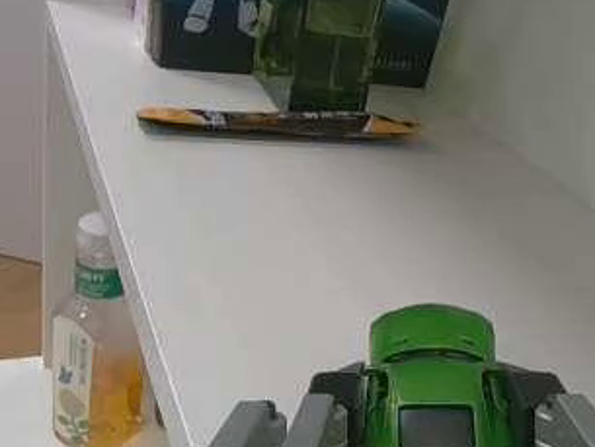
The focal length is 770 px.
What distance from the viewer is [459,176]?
0.402 metres

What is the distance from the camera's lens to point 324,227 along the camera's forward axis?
0.325 meters

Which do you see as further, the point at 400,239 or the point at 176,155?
the point at 176,155

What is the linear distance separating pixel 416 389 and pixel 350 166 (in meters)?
0.204

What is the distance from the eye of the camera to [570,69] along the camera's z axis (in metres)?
0.401

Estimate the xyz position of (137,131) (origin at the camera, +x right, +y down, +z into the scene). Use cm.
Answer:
(-7.8, -4.5, 39.1)

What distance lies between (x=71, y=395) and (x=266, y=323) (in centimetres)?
43.3

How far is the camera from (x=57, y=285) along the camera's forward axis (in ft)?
2.378

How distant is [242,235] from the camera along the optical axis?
31.0 cm

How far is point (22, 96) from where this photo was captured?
2153 mm

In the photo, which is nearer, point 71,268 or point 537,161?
point 537,161

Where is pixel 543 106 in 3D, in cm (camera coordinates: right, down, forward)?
(14.1, -6.7, 42.4)

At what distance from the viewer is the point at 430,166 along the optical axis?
0.408 meters

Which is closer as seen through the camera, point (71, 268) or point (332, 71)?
point (332, 71)

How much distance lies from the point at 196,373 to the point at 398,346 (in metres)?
0.060

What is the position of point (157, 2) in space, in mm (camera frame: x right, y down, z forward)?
(-84, -135, 480)

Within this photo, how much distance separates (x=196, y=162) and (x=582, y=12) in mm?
217

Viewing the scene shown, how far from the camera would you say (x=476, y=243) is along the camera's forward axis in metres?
0.334

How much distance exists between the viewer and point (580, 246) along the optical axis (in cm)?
34.5

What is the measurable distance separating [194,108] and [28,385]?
0.410 metres

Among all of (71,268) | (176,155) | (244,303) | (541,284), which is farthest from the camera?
(71,268)

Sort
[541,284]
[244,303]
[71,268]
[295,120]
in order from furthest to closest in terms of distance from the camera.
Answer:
[71,268]
[295,120]
[541,284]
[244,303]

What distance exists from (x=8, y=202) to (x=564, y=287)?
2171 mm
